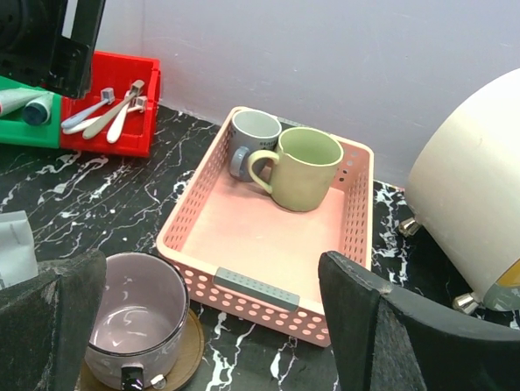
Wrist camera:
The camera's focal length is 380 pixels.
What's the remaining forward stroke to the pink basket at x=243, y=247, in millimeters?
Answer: 193
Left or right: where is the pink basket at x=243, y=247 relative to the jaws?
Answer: right
